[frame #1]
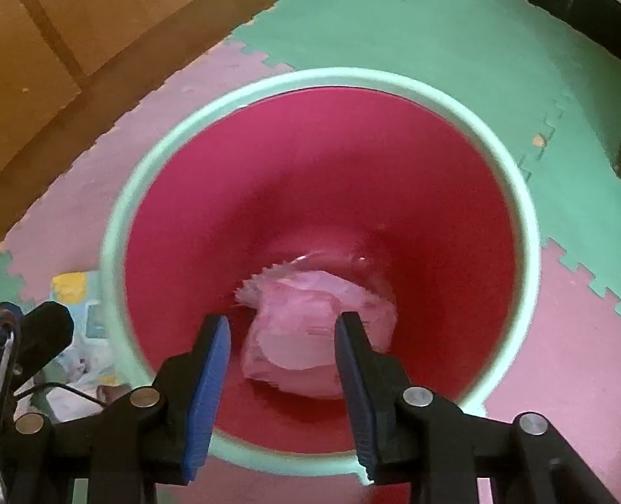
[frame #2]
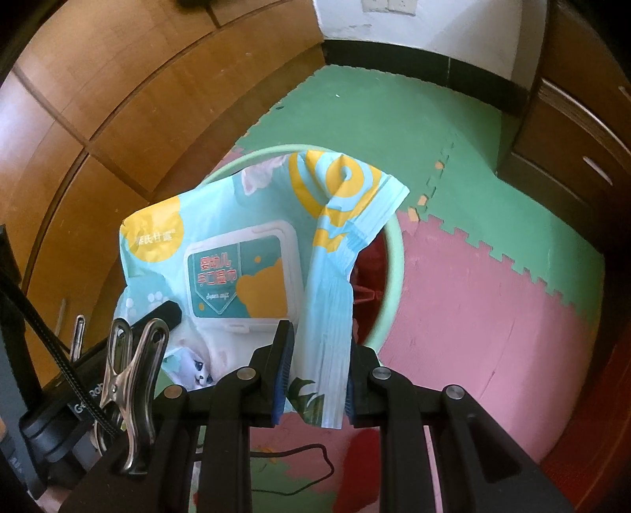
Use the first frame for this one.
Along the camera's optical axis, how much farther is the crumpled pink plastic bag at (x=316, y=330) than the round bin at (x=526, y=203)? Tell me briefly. 14.8 centimetres.
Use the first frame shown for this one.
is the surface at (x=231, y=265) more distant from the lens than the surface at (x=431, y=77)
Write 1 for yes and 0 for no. 0
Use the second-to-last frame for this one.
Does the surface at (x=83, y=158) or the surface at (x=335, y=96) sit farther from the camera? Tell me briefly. That would be the surface at (x=83, y=158).
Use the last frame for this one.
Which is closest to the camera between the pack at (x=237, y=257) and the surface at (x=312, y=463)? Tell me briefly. It looks like the pack at (x=237, y=257) is nearer.
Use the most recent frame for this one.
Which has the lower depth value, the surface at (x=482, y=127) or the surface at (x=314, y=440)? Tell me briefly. The surface at (x=314, y=440) is closest.
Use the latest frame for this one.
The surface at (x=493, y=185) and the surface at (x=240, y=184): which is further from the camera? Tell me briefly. The surface at (x=493, y=185) sits farther back.
